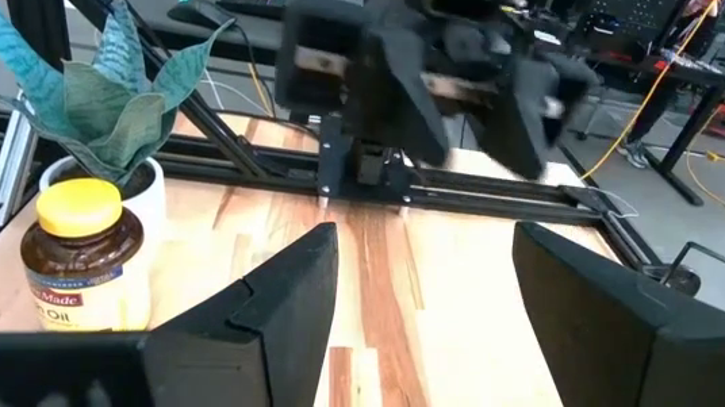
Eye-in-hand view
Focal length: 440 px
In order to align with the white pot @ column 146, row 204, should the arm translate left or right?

left

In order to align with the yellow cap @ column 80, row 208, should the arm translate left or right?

left

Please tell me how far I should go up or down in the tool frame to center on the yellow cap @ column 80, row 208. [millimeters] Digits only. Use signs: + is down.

68

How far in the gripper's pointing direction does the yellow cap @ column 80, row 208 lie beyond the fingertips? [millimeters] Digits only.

152

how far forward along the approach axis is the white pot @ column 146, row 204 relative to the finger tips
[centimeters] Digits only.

26.0

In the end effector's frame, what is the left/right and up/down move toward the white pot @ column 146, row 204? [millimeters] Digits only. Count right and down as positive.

[-232, 117]

